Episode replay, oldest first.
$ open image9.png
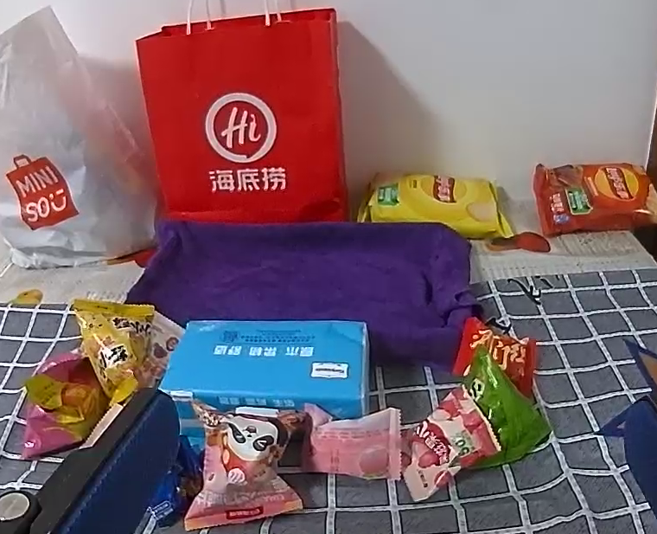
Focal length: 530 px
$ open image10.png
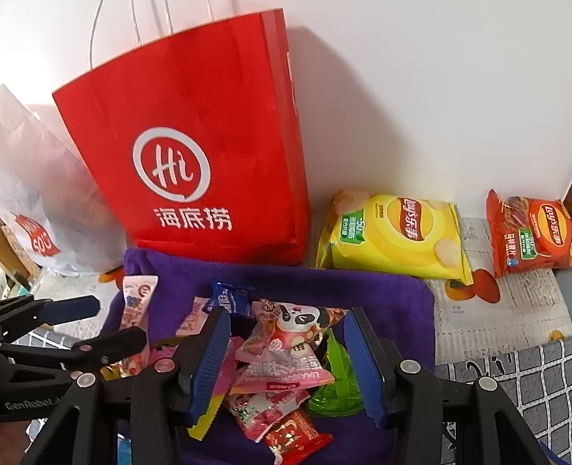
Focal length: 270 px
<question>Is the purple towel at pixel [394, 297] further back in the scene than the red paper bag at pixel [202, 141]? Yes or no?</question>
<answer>Yes.</answer>
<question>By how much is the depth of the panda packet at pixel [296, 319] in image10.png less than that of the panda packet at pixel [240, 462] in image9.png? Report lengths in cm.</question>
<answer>13.0 centimeters.</answer>
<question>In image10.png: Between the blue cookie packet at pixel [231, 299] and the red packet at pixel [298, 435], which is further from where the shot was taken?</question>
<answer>The blue cookie packet.</answer>
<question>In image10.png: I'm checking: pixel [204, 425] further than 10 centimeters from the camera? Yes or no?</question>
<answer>Yes.</answer>
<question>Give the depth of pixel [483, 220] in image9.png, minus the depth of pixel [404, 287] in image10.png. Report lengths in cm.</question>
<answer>37.6 centimeters.</answer>
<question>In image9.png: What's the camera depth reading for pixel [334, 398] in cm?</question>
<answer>36.5 centimeters.</answer>
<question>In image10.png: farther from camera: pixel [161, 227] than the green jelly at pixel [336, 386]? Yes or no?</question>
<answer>Yes.</answer>
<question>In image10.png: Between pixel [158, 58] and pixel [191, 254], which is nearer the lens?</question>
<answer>Pixel [158, 58].</answer>
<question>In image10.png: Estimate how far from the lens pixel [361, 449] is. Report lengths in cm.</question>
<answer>16.8 centimeters.</answer>
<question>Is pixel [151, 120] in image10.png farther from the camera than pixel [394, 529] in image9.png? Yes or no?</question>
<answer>No.</answer>
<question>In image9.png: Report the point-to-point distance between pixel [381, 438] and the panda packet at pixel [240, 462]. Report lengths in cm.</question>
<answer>10.0 centimeters.</answer>
